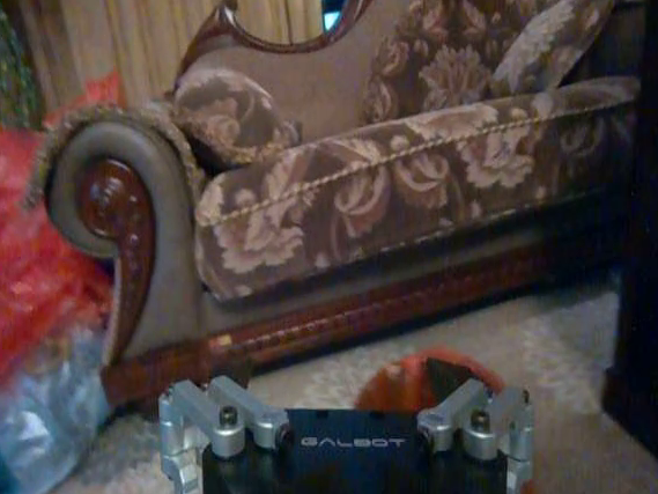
In this photo, of point 39,54 and the garbage bag at 16,262, the one closer to the camera is the garbage bag at 16,262.
The distance between the lens and point 657,208 is 68 centimetres.
The z-distance from the camera to point 278,306 is 100 centimetres.
The nearer to the camera, of point 102,204 and point 267,333, is point 102,204.
The camera sees point 72,213 at a depth of 83 centimetres.
